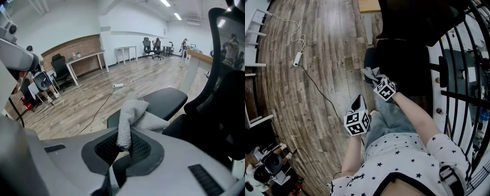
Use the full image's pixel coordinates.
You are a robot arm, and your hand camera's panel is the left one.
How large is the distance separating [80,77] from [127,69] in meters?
1.843

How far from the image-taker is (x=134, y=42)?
2769 mm

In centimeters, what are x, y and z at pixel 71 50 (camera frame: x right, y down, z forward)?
(-181.7, -163.2, 165.9)

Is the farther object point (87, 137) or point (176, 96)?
point (176, 96)

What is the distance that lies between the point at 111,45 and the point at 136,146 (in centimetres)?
315.8

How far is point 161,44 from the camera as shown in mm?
3754

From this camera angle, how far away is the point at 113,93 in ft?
4.120

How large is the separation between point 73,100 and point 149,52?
4231 mm

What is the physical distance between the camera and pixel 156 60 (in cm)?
280.2

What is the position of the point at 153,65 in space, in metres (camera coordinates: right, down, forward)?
(1.189, -1.255, 2.248)

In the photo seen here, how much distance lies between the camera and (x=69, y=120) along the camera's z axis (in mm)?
914

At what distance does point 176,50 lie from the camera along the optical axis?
3.352m

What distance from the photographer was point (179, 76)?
4.599 ft

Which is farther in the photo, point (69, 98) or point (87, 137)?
point (69, 98)

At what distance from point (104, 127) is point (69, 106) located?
0.988m

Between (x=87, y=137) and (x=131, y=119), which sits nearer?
(x=87, y=137)

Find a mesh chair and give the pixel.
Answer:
[236, 69]

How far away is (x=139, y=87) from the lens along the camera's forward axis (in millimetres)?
1281
